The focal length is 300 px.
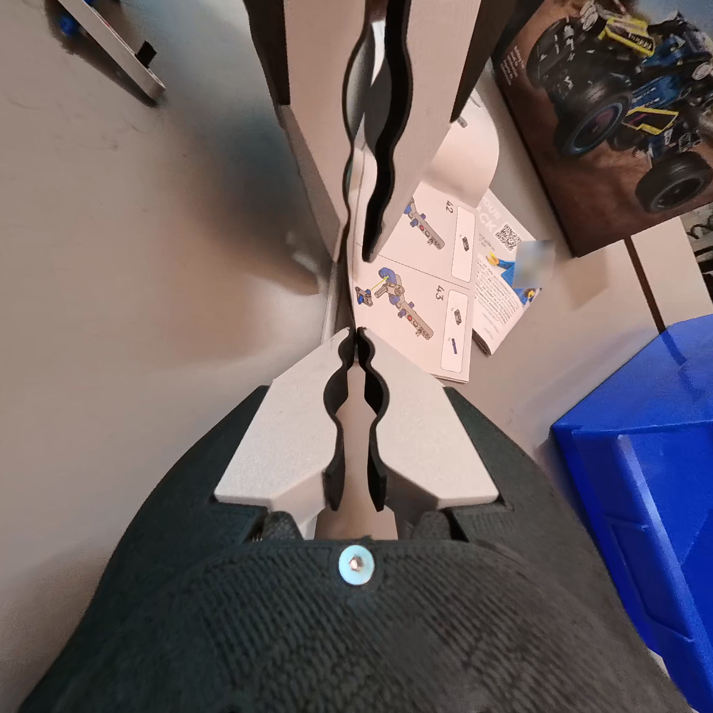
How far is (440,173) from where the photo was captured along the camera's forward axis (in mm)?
204

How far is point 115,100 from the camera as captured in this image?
0.460 feet

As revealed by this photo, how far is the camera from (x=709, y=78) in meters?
0.18

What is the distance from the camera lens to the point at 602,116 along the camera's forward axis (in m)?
0.23

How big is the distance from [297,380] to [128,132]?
0.490 feet

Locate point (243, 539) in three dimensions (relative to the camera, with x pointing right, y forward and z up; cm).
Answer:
(-2.1, 5.6, -3.5)

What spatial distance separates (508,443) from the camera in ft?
0.25

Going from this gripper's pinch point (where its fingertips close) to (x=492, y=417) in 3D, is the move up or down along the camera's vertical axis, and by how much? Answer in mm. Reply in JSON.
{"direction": "down", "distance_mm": 58}

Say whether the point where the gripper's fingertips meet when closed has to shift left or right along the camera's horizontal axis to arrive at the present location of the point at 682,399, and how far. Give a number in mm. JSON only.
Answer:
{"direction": "right", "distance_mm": 201}

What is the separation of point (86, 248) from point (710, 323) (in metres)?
0.49

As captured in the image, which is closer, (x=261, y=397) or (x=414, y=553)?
(x=414, y=553)

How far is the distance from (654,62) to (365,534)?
34.9 cm

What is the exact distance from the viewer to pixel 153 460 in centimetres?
12.6

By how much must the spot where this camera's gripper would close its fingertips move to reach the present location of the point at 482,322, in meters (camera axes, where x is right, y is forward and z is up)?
(0.089, 0.060, 0.010)

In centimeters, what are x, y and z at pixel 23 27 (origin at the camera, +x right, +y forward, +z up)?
(-14.4, 12.9, 14.2)

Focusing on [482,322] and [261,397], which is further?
[482,322]

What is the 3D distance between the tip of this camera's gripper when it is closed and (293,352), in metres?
0.04

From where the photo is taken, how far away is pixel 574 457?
222 millimetres

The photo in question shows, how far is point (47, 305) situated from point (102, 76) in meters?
0.11

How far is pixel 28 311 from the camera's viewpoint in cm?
11.6

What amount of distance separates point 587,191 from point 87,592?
0.40m

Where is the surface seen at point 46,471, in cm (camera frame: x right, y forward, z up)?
(-11.6, 11.2, -4.3)

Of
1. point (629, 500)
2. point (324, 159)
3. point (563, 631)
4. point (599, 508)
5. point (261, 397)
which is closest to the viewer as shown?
point (563, 631)

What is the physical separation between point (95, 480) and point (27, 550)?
27 millimetres

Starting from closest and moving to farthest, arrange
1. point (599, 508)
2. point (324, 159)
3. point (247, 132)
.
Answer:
point (324, 159) → point (247, 132) → point (599, 508)

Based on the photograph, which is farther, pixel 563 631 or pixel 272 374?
pixel 272 374

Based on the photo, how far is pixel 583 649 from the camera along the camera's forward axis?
0.04 metres
